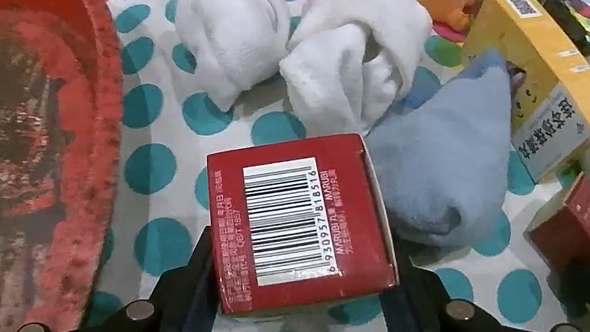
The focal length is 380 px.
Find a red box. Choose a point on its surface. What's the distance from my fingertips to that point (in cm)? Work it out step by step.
Where the fingertips would meet: pixel (299, 238), depth ≈ 13.1 cm
Red box: pixel (298, 221), depth ≈ 9.5 cm
Forward = object depth - fingertip depth = 9.5 - 13.1 = -3.6 cm
Right of the fingertips ≈ 0.0 cm
Down from the fingertips ≈ -1.4 cm
Distance = √(forward² + right² + down²) = √((-3.6)² + 0.0² + (-1.4)²) = 3.9 cm
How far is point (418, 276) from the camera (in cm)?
9.1
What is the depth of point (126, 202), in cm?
14.9
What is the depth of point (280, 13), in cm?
15.6
